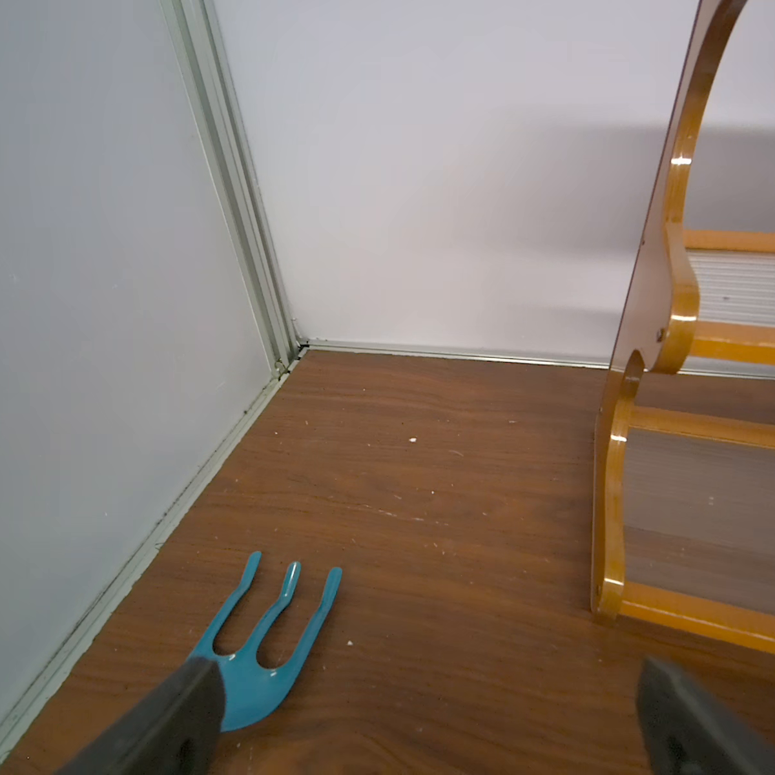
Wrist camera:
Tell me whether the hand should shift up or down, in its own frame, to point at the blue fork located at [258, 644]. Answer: Down.
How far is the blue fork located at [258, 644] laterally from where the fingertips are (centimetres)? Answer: Left 9.7 centimetres.
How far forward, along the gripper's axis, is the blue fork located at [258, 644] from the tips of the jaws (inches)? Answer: 4.3 inches.
